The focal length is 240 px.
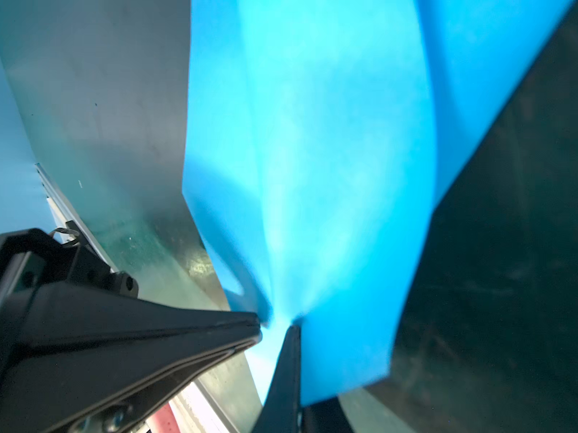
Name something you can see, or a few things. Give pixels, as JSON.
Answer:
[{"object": "sheet", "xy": [320, 150]}]

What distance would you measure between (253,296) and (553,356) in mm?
99

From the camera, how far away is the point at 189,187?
12.0 cm

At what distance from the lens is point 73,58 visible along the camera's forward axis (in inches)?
6.69

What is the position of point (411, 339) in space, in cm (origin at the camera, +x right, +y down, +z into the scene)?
(3.5, 3.3, 7.1)

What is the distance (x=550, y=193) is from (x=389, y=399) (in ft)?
0.249

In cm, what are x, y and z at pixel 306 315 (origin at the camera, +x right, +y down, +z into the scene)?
(0.7, 3.5, 9.5)

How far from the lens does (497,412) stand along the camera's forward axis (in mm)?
62

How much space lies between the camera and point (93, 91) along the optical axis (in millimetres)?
165

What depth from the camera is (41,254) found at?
4.44 inches

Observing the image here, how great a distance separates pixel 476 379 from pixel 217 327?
0.279 ft

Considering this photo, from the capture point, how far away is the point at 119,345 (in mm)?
88

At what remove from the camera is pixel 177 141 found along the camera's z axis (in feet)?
0.369

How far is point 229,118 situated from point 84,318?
3.23 inches

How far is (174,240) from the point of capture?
0.162 metres

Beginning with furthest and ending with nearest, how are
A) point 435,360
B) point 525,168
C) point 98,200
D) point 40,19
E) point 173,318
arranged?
point 98,200, point 40,19, point 173,318, point 435,360, point 525,168

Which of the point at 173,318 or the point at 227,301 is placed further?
the point at 227,301

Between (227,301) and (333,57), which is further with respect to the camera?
(227,301)
